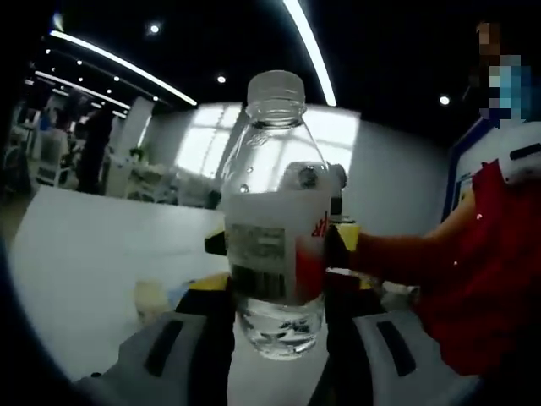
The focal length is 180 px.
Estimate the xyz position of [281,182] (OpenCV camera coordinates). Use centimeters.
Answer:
(0.1, -0.6, 7.5)

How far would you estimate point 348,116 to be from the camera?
2502 millimetres

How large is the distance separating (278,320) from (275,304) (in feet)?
0.041

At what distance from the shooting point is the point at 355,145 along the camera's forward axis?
2.405 m

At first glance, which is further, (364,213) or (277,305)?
(364,213)

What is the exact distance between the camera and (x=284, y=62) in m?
2.270

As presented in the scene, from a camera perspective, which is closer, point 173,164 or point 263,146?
point 263,146

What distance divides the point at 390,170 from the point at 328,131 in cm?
112.6

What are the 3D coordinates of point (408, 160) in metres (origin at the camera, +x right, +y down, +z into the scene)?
(1.884, -0.538, 2.039)

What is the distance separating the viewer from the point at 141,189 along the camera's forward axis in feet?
7.658

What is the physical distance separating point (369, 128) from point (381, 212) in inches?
49.84

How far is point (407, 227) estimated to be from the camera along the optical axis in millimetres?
1942

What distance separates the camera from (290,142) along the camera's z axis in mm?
82

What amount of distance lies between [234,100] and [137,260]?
158.01 inches

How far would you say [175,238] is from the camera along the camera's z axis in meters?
0.653

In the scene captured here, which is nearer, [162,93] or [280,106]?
[280,106]

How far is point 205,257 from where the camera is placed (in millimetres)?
615

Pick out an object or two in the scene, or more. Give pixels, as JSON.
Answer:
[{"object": "white table", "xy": [84, 254]}, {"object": "clear plastic water bottle", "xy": [275, 245]}]
